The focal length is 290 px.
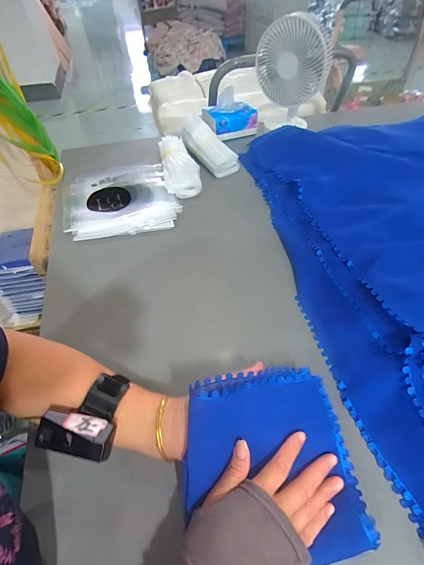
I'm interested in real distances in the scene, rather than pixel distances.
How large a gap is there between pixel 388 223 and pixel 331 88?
4.231ft

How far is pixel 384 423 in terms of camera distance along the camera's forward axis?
0.35m

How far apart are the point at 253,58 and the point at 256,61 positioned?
1.4 cm

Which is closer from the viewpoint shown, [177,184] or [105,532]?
[105,532]

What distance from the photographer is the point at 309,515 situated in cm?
28.7

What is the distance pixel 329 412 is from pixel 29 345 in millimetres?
352

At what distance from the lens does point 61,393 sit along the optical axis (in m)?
0.30

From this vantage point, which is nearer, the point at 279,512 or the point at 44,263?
the point at 279,512

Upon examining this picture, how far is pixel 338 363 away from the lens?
1.344 ft

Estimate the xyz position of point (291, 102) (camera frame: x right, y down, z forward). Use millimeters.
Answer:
(213, -479, 767)

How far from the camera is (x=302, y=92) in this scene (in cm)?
73.6

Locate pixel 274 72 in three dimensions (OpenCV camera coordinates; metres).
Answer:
(0.165, -0.555, 0.763)

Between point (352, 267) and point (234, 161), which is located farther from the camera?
point (234, 161)

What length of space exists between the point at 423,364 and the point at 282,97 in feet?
2.40

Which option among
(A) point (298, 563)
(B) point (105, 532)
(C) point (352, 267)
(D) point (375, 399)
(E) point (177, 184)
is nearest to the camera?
(A) point (298, 563)

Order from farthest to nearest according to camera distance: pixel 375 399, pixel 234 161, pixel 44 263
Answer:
pixel 234 161 > pixel 44 263 > pixel 375 399

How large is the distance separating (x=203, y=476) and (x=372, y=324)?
0.968 ft

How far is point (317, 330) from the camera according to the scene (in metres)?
0.45

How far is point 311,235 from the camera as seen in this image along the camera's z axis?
0.53m

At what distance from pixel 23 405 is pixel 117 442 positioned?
0.334 feet

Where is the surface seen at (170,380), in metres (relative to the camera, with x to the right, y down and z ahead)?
(-0.060, 0.141, 0.413)

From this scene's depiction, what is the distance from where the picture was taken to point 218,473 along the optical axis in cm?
28.8

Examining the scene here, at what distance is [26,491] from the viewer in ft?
1.07
